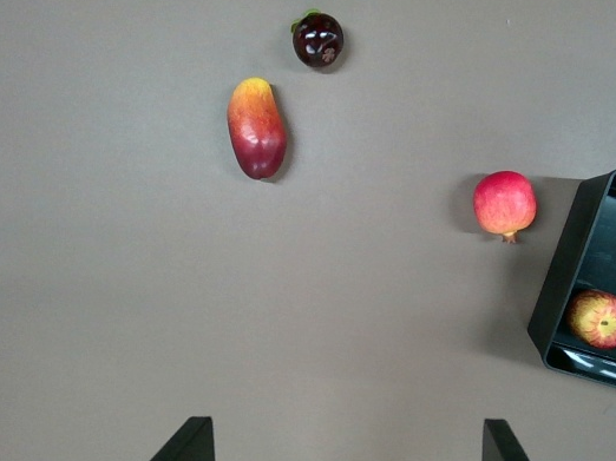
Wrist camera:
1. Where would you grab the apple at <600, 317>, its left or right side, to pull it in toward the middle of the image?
left
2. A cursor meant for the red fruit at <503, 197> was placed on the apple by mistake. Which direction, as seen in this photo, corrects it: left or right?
left
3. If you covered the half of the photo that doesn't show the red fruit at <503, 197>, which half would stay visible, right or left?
right
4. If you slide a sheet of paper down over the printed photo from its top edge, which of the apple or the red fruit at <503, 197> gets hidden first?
the red fruit
